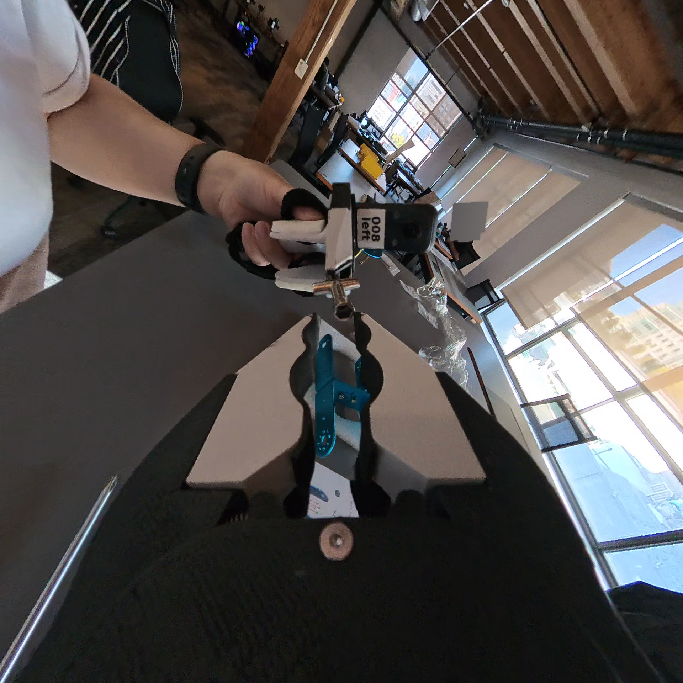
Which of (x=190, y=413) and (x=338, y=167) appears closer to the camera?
(x=190, y=413)

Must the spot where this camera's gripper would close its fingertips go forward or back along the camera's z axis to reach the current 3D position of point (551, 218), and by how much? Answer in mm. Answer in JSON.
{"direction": "forward", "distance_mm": 4499}

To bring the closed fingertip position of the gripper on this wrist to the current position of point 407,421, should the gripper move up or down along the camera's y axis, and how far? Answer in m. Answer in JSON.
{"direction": "down", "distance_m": 0.035}

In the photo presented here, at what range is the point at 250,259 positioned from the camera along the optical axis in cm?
26.2

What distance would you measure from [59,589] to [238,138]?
4234 millimetres

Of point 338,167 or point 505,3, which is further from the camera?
point 505,3

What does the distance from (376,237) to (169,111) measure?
1.992 meters

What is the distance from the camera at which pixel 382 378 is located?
0.093 m

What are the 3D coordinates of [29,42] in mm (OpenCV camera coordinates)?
(-209, -201, 192)

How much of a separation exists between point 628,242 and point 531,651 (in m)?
5.259

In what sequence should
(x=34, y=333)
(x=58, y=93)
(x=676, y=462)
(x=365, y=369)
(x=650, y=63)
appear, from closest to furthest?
(x=365, y=369), (x=34, y=333), (x=58, y=93), (x=676, y=462), (x=650, y=63)

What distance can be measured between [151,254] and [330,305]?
0.210 meters

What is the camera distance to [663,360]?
2875 millimetres

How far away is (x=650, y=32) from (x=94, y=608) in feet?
17.295

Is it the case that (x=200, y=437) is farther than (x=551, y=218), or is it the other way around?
(x=551, y=218)

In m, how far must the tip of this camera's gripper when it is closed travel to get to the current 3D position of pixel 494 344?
5.183

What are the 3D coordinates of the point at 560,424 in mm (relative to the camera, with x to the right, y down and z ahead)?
(1786, 673, 2333)

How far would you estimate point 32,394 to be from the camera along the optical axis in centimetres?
15.0

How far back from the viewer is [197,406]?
8.3 cm

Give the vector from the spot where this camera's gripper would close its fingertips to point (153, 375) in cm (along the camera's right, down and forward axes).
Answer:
(-12.6, 3.6, 4.0)

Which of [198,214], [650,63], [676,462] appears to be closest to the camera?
[198,214]

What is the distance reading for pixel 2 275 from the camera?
0.188 m

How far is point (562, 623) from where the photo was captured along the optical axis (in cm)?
4.1

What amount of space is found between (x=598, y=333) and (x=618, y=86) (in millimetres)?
2779

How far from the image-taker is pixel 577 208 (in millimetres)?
4336

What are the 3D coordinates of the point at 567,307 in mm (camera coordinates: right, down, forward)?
(3110, -467, 3936)

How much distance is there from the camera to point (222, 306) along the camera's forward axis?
270 millimetres
